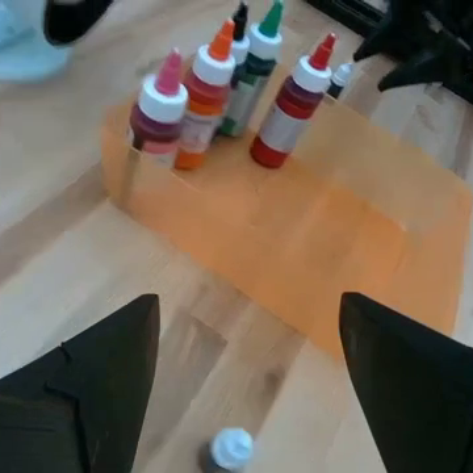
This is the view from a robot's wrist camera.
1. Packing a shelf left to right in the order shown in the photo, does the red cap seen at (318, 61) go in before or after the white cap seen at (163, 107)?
After.
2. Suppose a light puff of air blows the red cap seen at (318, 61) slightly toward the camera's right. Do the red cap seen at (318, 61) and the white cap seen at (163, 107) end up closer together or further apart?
Further apart.
